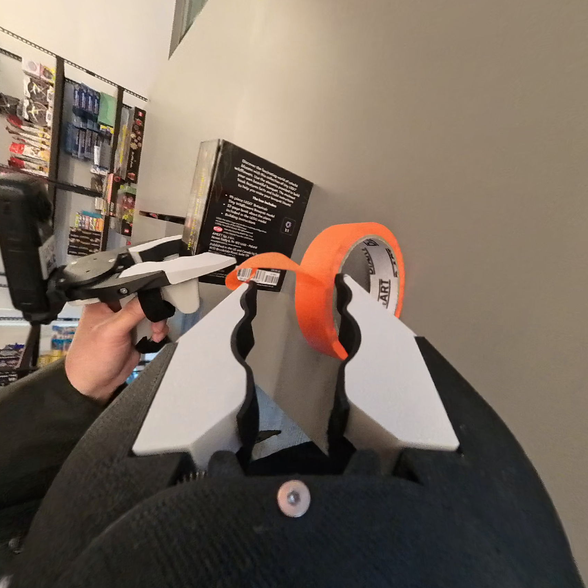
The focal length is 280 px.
Q1. Judging from the image, how far is the counter located at (x=469, y=154) from the box located at (x=251, y=211) in m?
A1. ~0.190 meters

Q2. Please tell me the depth of the counter located at (x=469, y=154) as seen from the camera. (in m)
A2. ~0.195 meters

Q3. Give me the depth of the box located at (x=251, y=211). (in m)
A3. ~0.288 meters

Q4. Work out how much farther the tape located at (x=254, y=265) lies from the camera than pixel (x=357, y=370) does. (in m)
A4. ~0.112 meters

Q5. Which lies at the greater depth: pixel (x=307, y=215) or pixel (x=233, y=171)?
A5. pixel (x=307, y=215)

